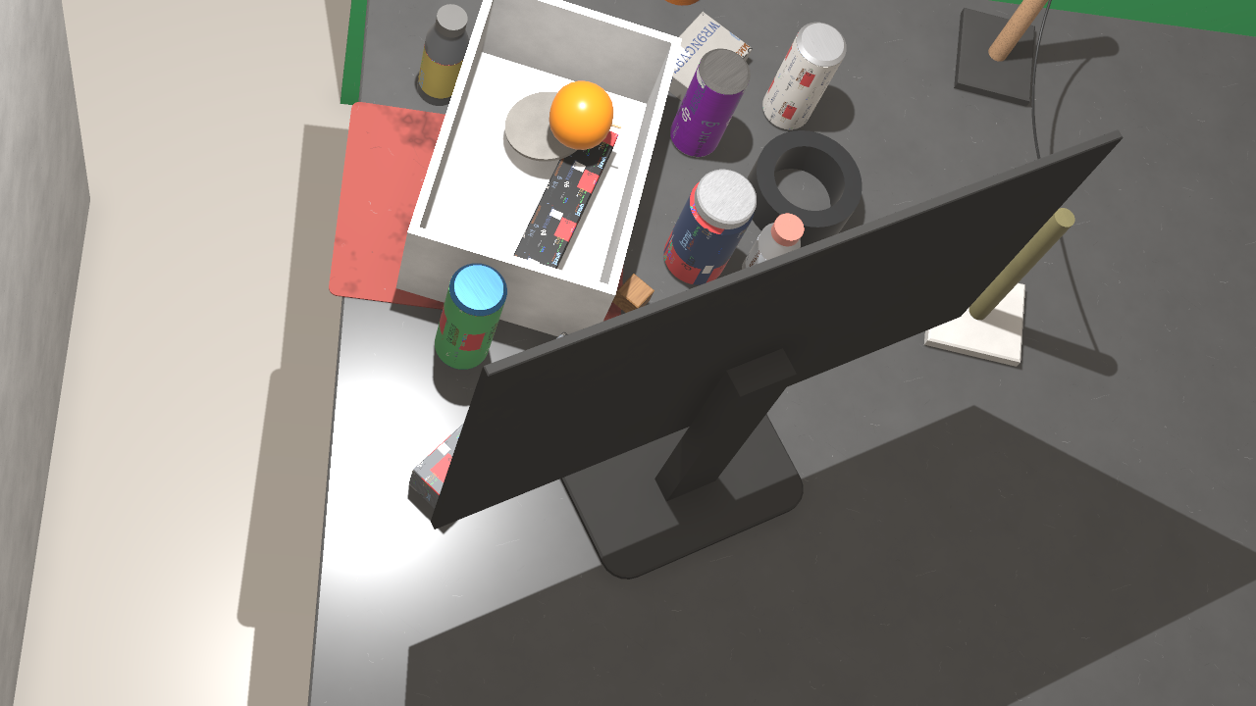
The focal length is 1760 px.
Looking at the block at (633,294) and the monitor at (732,371), the one further back is the block.
Measured in 3D, the distance from point (846,219) to the monitor at (732,371) is 0.42 m.
Measured from the camera, the closer of the can at (470,316) and point (190,359) is the can at (470,316).
